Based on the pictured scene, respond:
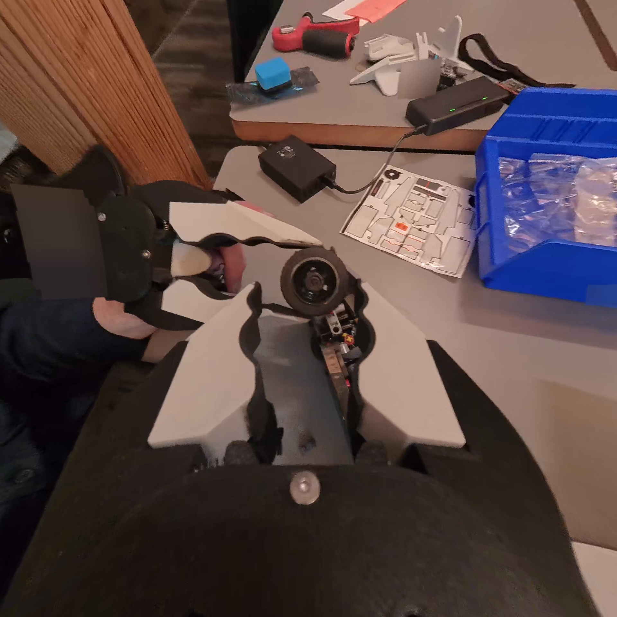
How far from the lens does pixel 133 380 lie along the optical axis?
27.9 cm

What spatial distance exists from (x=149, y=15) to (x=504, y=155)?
3.195 m

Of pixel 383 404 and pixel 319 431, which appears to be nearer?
pixel 383 404

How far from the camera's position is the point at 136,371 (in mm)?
284

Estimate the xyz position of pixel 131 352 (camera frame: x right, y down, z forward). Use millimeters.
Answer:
(-212, 53, 311)

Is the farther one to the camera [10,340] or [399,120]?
[399,120]

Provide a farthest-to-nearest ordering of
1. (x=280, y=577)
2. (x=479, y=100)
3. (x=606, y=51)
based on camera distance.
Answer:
(x=606, y=51), (x=479, y=100), (x=280, y=577)

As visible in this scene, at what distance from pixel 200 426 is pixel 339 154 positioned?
45.2 cm

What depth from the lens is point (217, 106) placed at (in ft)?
5.673

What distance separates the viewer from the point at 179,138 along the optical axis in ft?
1.618

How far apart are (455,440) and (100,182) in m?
0.555

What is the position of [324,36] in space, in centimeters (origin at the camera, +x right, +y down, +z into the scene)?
(2.8, -47.9, 45.5)

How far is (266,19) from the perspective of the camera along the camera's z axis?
0.802 m

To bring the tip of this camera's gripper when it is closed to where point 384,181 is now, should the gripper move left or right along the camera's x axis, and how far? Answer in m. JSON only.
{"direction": "right", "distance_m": 0.111}

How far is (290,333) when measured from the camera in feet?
0.990

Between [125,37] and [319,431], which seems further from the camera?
[125,37]

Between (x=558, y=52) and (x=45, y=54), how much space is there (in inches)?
28.81

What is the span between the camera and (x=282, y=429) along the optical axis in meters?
0.261

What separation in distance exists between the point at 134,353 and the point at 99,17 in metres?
0.426

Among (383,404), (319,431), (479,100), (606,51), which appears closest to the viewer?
(383,404)

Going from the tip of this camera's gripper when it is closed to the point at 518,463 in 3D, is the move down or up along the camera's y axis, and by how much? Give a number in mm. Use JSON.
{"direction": "down", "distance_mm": 49}

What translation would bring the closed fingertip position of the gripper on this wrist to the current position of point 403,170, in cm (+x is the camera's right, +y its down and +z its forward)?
(14.2, -19.2, 23.6)

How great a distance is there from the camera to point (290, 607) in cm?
3.7

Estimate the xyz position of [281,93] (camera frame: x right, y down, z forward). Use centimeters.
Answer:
(-4.6, -36.1, 43.5)

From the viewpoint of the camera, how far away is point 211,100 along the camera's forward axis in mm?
1763

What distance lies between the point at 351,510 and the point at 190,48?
308.0 cm

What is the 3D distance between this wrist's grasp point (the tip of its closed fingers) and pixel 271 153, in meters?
0.325
